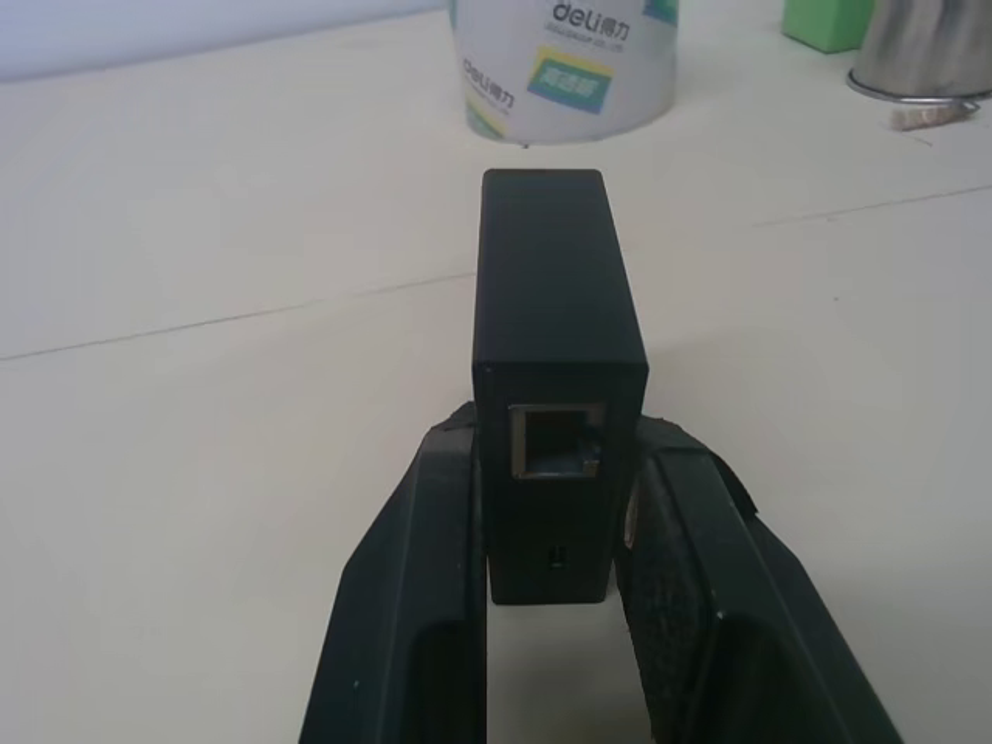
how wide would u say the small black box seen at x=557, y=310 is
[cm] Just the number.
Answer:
2.0
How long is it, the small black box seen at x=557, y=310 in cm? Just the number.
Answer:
7.0
